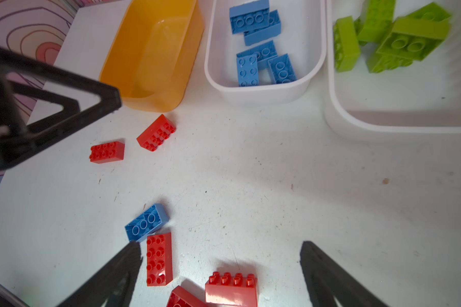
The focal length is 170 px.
Query: Turned upside down, would this picture show the red lego at 160,129 on the gripper's left?
A: no
B: yes
Result: A
Query: To slide the white tub at 300,41 to the nearest side edge of the photo, which way should it move, left or right?
A: left
B: right
Result: B
